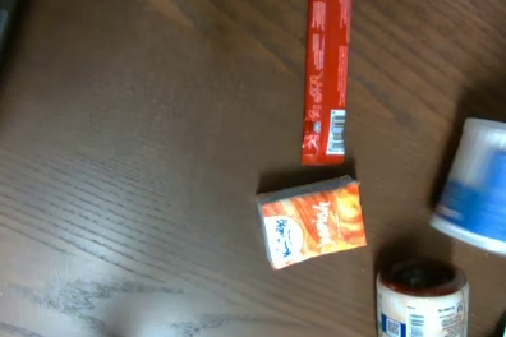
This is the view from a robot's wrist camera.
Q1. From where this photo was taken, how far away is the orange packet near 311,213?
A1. 29.3 cm

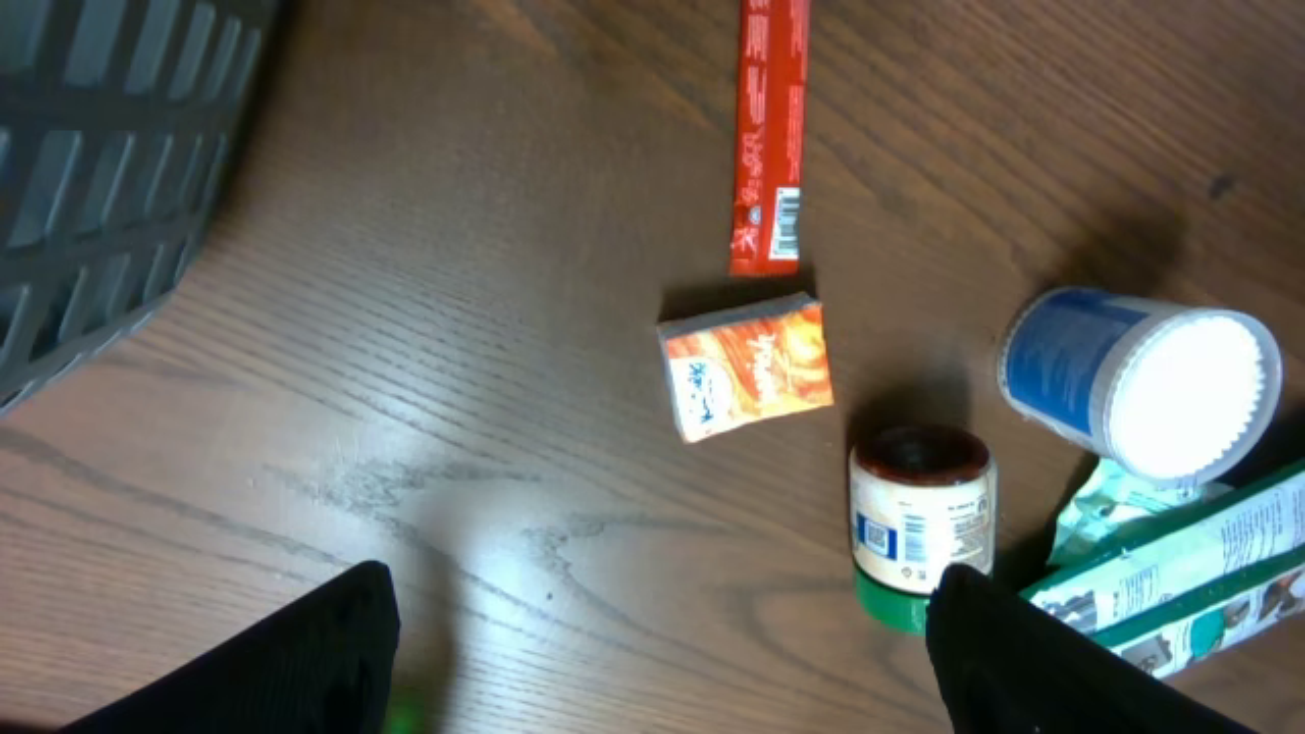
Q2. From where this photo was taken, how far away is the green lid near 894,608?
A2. 32.1 cm

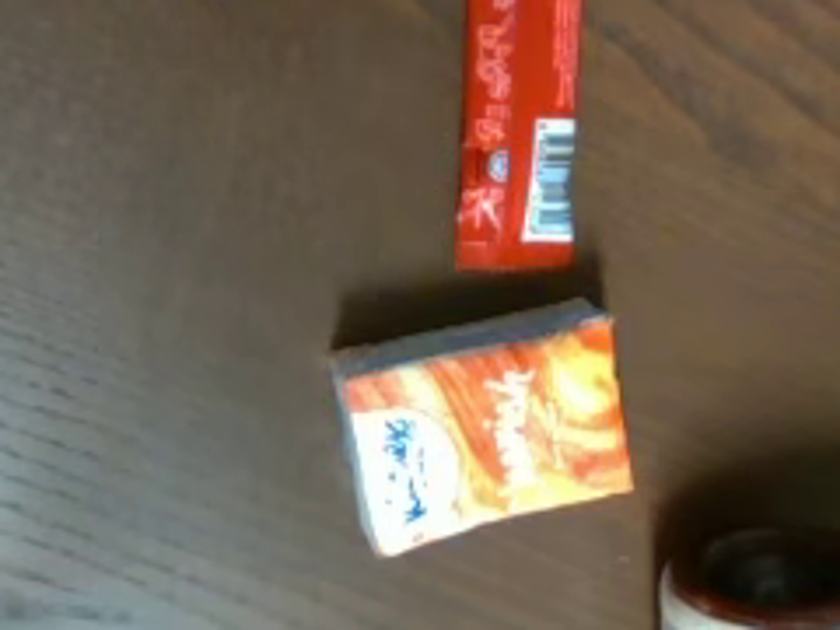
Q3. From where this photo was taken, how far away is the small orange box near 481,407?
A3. 29.3 cm

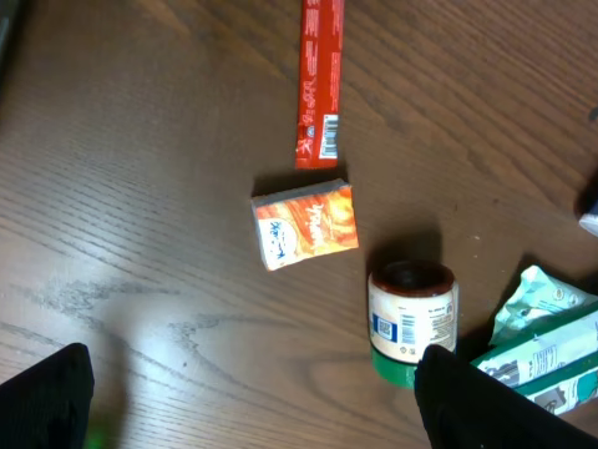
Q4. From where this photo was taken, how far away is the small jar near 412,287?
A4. 30.3 cm

